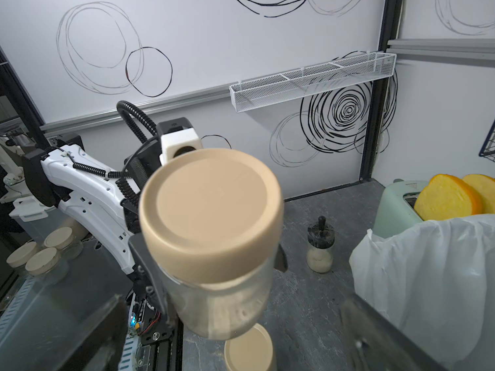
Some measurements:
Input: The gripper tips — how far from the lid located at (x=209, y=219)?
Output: around 3.8 centimeters
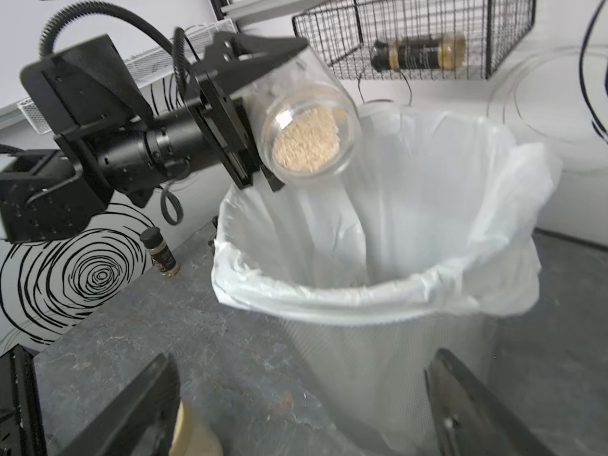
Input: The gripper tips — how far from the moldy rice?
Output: around 17.5 centimeters
